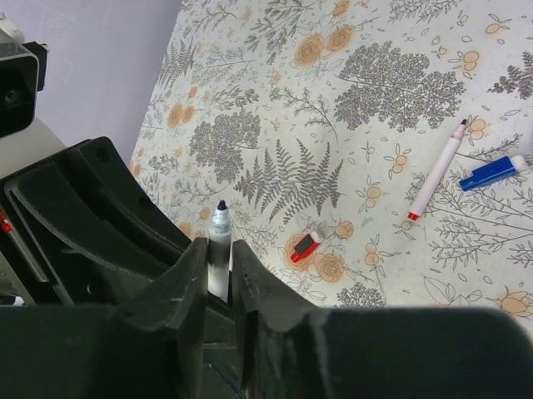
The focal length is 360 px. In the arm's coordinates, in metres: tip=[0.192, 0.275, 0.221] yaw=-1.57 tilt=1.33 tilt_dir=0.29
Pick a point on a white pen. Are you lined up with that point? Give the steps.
White pen: pixel (450, 149)
Where the gripper would land if lowered straight down: (427, 282)
Offset right in the picture ≈ 0.037 m
Offset up in the picture ≈ 0.099 m
Picture right, in the arm's axes = (cos(yaw), sin(yaw)) = (cos(-1.57), sin(-1.57)) = (0.001, -1.000)
Picture up, in the arm's axes = (-sin(yaw), cos(yaw)) = (1.000, 0.001)
Move = offset right × picture right + offset up × picture up = 0.037 × (0.001, -1.000) + 0.099 × (1.000, 0.001) = (0.099, -0.037) m
Target = tip + move = (0.192, 0.275) + (0.099, -0.037) = (0.291, 0.238) m
Distance to move = √(0.099² + (-0.037)²) = 0.106 m
Lined up (within 0.02 m)? 0.106 ≥ 0.02, so no
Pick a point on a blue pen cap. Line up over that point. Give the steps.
Blue pen cap: pixel (505, 166)
Where the gripper would land if lowered straight down: (427, 282)
Offset right in the picture ≈ 0.068 m
Offset up in the picture ≈ 0.072 m
Picture right, in the arm's axes = (cos(yaw), sin(yaw)) = (cos(-1.57), sin(-1.57)) = (0.001, -1.000)
Picture up, in the arm's axes = (-sin(yaw), cos(yaw)) = (1.000, 0.001)
Move = offset right × picture right + offset up × picture up = 0.068 × (0.001, -1.000) + 0.072 × (1.000, 0.001) = (0.072, -0.068) m
Target = tip + move = (0.192, 0.275) + (0.072, -0.068) = (0.264, 0.207) m
Distance to move = √(0.072² + (-0.068)²) = 0.099 m
Already lined up (within 0.02 m)? 0.099 ≥ 0.02, so no
